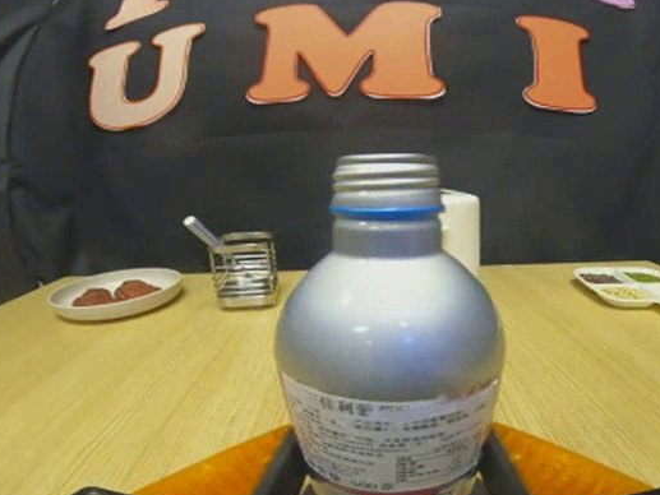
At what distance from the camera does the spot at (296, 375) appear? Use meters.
About 0.104 meters.

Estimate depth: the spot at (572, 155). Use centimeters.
About 60.7 centimeters.

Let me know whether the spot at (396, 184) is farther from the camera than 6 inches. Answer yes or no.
No.

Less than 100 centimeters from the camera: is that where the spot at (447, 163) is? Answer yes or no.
Yes.

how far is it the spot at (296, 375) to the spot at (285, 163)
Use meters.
About 0.629 meters.

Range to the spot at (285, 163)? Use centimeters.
About 69.6 centimeters.

